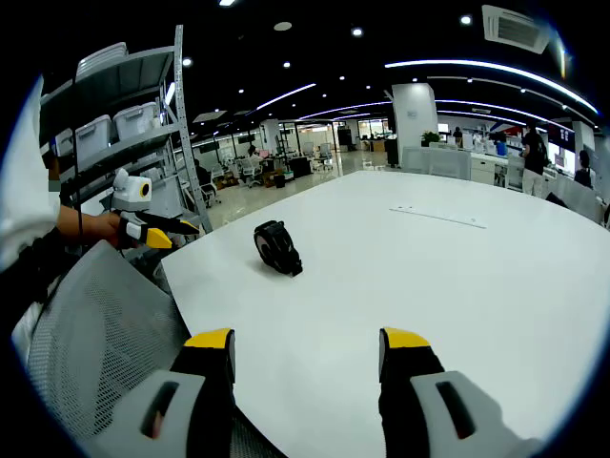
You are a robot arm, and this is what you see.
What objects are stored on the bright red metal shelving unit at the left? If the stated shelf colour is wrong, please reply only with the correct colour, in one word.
Grey
distance from the spot at <364, 149> to the tape measure at pixel <276, 247>? Use a full sentence.
Measured point to point, the spot at <364, 149> and the tape measure at pixel <276, 247> are 18.6 ft apart.
Who's closer to the camera, the tape measure at pixel <276, 247> or the spot at <364, 149>? Use a full sentence.
Comparing how far the tape measure at pixel <276, 247> and the spot at <364, 149> are from the camera, the nearer is the tape measure at pixel <276, 247>.
Could you estimate how far the spot at <300, 117> is from the camera? Use a full sentence.
The camera sees the spot at <300, 117> at a depth of 16.8 ft.
Relative to the camera, is the spot at <226, 181> farther off than the spot at <450, 204>?
yes
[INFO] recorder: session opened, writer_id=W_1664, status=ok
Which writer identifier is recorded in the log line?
The identifier is W_1664.
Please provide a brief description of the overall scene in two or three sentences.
The photo shows a wide-angle view of a large indoor workspace with a white table in the foreground, on which a small dark object rests near the left side. Gripper fingers with yellow tips appear at the bottom edge, and shelving holding bins stands at the left. In the background, there are office chairs, desks and several people beneath a dark ceiling with bright linear lights.
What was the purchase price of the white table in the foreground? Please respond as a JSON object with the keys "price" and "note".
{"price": null, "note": "The purchase price cannot be determined from the photo."}
